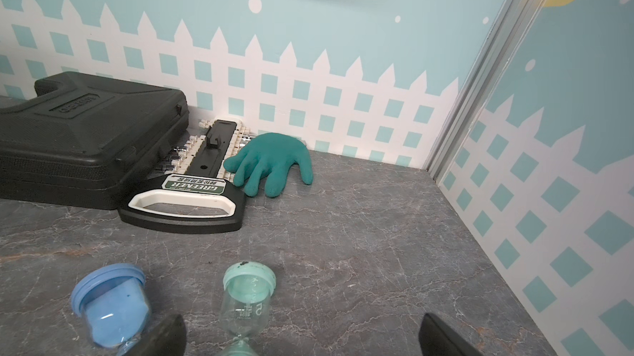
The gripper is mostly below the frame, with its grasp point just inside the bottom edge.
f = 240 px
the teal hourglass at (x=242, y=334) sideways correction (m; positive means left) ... +0.05
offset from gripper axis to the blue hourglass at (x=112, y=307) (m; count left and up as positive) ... [+0.13, -0.05]
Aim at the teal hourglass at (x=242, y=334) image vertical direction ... down
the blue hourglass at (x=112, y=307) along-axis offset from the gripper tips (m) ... 0.05
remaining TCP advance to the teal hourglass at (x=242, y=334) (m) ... 0.05
